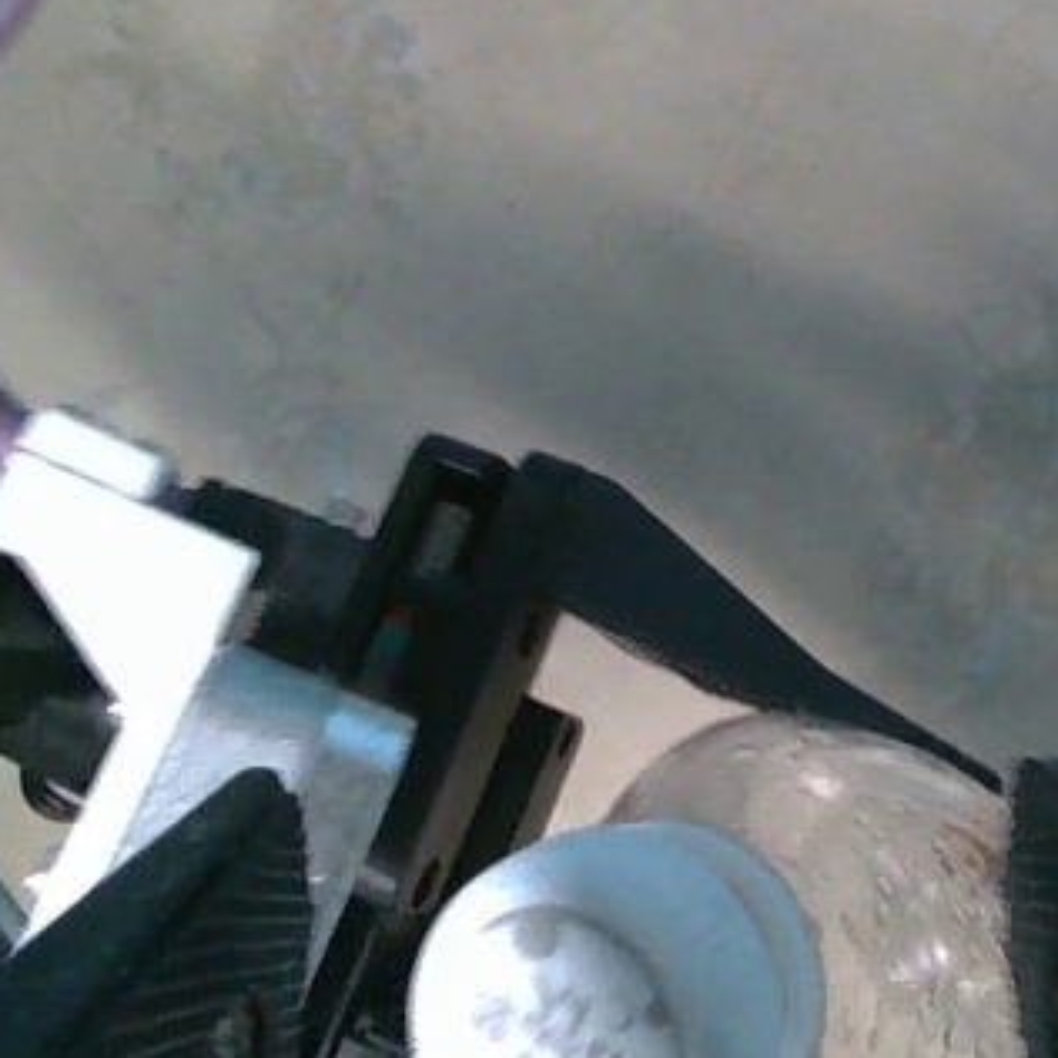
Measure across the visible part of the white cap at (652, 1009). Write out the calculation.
Real span ≈ 3.7 cm
Endpoints: (410, 1009), (821, 1009)
Span in the image = 821 − 410 = 411 px
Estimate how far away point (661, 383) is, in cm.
42.1
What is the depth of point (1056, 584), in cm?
35.7
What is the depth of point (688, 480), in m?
0.407
